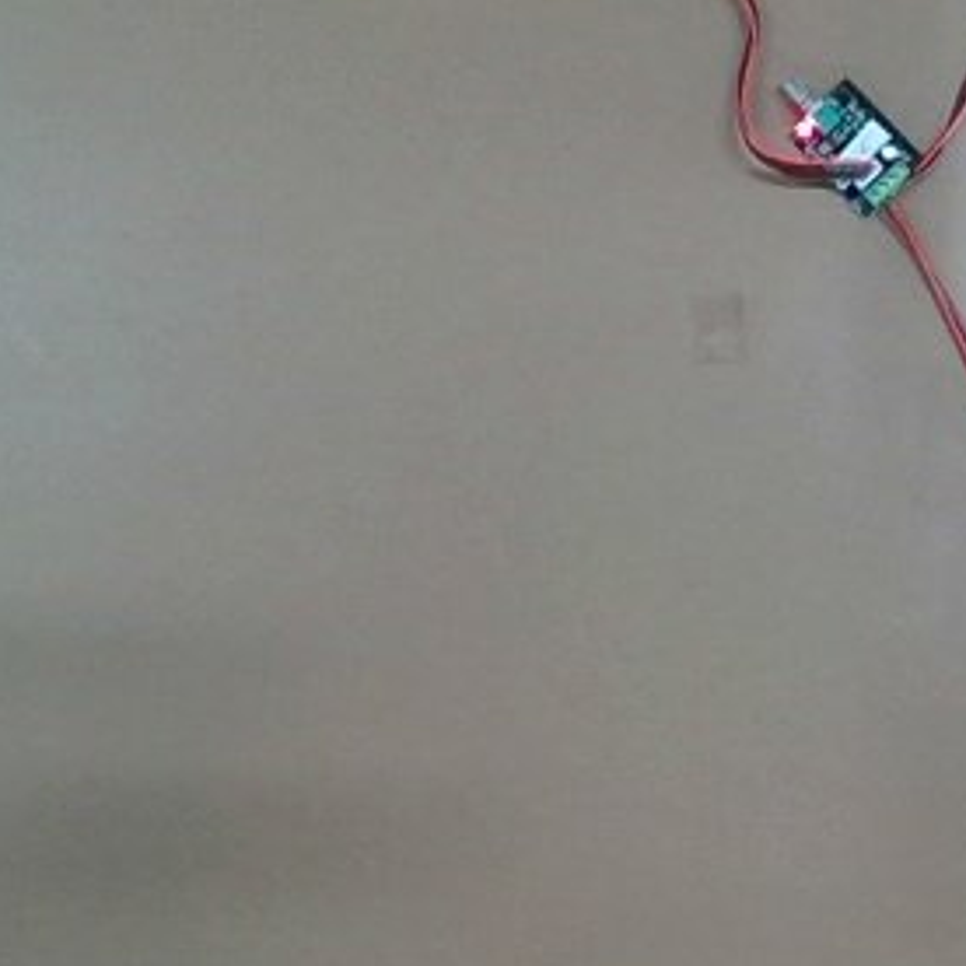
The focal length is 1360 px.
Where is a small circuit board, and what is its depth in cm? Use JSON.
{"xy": [838, 127], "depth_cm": 57.6}
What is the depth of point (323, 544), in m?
0.591
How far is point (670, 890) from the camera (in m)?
0.610
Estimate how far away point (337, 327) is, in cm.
58.2
